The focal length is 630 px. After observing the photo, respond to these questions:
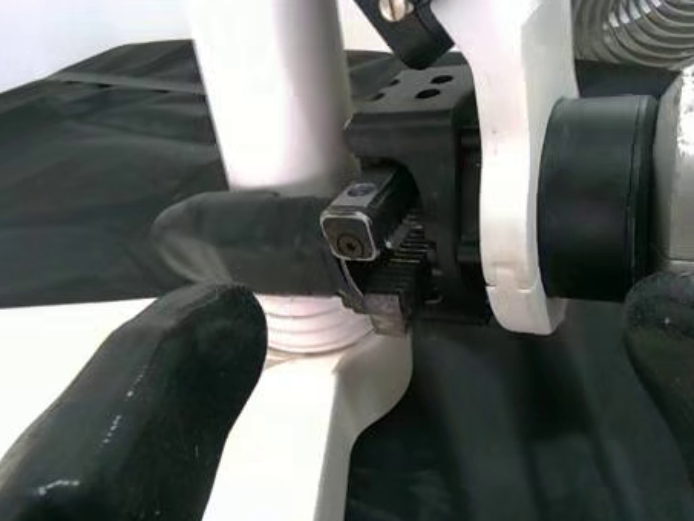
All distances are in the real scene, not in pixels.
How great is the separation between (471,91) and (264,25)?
0.170 feet

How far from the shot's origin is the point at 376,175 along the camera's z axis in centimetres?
12.6

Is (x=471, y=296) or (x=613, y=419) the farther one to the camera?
(x=613, y=419)

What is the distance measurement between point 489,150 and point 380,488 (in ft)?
0.354

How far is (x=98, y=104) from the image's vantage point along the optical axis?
1.591ft

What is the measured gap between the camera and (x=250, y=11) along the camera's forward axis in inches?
5.58

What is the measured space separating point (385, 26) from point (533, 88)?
28mm

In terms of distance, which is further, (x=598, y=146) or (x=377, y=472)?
(x=377, y=472)

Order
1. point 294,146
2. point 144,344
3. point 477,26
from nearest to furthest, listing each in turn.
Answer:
point 144,344 < point 477,26 < point 294,146

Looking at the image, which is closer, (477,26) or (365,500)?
(477,26)

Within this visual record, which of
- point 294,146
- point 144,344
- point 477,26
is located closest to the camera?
point 144,344

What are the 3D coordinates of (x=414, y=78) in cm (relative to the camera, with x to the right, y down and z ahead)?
(1.5, -3.9, 13.3)

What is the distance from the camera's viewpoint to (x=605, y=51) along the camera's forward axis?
17.20 inches

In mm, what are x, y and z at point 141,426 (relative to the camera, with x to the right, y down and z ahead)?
(-21, 17, 65)

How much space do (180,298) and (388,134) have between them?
55 millimetres

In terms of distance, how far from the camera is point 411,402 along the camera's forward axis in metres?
0.202

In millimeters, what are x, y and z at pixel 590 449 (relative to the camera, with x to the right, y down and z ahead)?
(70, 55, 175)

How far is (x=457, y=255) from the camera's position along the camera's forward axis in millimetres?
126

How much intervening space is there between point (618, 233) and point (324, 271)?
0.203 feet

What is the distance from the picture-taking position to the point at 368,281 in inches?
5.27

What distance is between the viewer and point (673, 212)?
0.099 metres

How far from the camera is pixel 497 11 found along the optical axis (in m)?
0.101
